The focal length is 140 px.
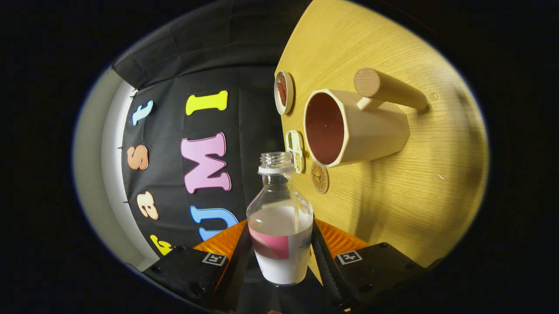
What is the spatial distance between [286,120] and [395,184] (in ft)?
1.779

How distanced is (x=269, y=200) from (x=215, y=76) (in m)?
1.070

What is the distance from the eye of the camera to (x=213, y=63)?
2.262ft

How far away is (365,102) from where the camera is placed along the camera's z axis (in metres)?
0.090

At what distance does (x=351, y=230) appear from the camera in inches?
9.05

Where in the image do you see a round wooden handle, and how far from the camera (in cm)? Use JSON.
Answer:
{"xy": [386, 87], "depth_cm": 5.6}

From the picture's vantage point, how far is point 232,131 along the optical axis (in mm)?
737

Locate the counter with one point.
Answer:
(419, 183)

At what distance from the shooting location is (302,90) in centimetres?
38.9

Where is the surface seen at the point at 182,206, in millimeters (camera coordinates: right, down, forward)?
(-609, 306, 666)

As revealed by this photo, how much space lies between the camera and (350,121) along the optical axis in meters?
0.095

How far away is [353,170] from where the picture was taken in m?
0.229

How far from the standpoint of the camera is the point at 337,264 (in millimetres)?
61

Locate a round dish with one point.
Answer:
(283,92)

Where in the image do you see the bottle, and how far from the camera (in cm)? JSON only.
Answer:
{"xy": [280, 222], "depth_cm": 10.3}

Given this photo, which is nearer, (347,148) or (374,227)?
(347,148)

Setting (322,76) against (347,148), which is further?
(322,76)

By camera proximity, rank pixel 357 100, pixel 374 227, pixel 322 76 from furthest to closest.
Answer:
pixel 322 76 > pixel 374 227 > pixel 357 100

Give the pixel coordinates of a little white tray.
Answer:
(295, 150)

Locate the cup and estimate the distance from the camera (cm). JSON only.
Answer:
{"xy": [349, 128], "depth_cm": 9.5}

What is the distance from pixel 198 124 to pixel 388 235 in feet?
3.121

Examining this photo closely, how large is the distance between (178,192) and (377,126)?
0.938 metres

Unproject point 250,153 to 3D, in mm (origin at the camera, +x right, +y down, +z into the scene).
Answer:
(-177, -54, 742)
